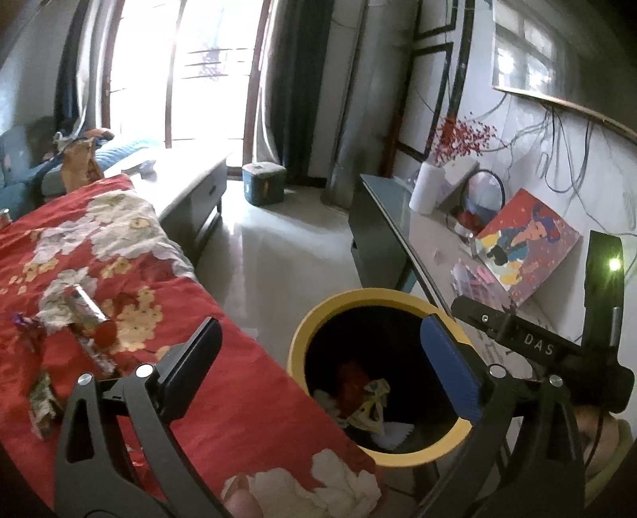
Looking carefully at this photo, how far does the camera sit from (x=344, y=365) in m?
0.430

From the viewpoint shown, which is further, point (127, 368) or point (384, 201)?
point (384, 201)

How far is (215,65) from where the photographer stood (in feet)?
5.100

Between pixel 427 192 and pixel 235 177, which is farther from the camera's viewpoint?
pixel 235 177

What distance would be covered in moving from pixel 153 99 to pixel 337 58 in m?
1.712

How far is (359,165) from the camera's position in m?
1.655

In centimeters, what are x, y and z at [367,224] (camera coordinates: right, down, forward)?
(21.0, -12.6, 104.6)

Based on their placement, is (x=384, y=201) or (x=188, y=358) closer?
(x=188, y=358)

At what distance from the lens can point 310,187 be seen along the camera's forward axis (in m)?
2.085

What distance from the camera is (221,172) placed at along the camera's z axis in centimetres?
129.5

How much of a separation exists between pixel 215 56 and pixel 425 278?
92.39 inches

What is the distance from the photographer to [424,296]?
1.974 feet

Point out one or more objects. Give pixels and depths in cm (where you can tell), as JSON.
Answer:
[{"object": "silver foil wrapper", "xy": [86, 307]}, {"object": "purple wrapper", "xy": [24, 323]}, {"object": "red flowered quilt", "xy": [239, 399], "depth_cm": 15.5}, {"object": "teal box", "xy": [265, 183], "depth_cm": 159.9}, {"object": "green-silver wrapper", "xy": [42, 399]}, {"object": "red cap", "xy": [106, 335]}]

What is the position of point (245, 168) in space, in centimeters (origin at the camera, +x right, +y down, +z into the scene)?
(-52.6, -61.2, 163.7)

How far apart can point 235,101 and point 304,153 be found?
833mm

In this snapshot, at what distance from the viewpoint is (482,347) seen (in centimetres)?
39.8

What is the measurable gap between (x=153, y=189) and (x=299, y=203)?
3.806 feet

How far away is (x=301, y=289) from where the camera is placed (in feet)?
3.661
